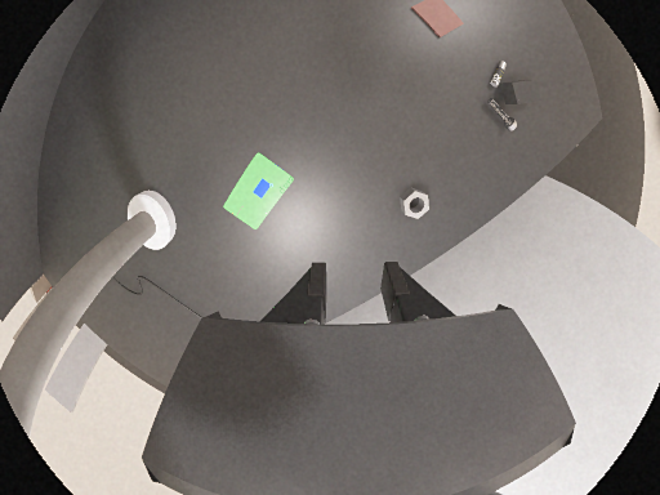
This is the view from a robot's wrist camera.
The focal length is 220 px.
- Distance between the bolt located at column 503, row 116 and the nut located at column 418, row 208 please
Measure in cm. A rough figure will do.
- around 18 centimeters
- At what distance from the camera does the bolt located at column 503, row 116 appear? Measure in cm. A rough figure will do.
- around 19 centimeters
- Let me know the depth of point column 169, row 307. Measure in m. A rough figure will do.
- around 0.36 meters
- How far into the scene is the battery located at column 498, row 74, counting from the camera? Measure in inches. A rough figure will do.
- around 6 inches
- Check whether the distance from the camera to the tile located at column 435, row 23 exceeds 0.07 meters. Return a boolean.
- true
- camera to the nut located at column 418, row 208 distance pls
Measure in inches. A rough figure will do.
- around 10 inches
